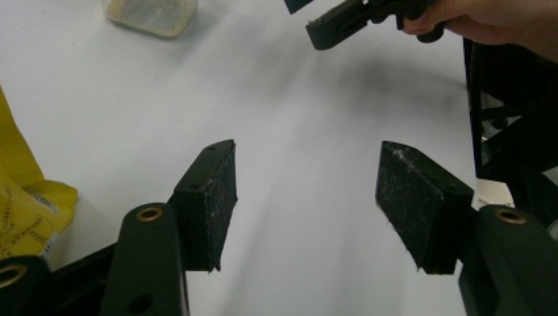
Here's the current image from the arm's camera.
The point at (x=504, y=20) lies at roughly 9 in from the camera.
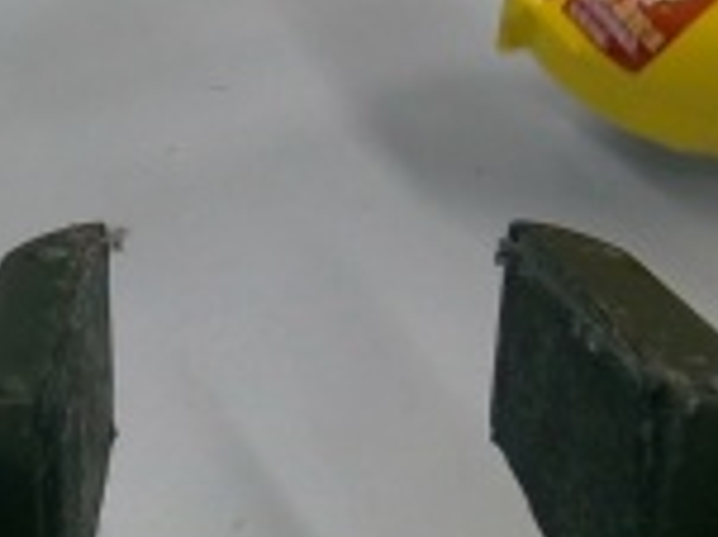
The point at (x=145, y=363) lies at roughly 7 in from the camera.
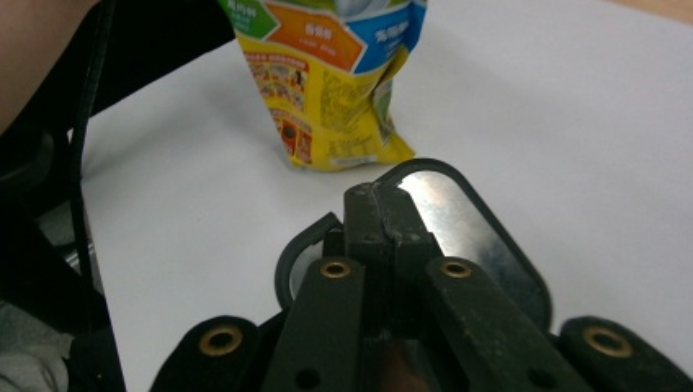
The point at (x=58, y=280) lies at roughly 15 in from the camera.
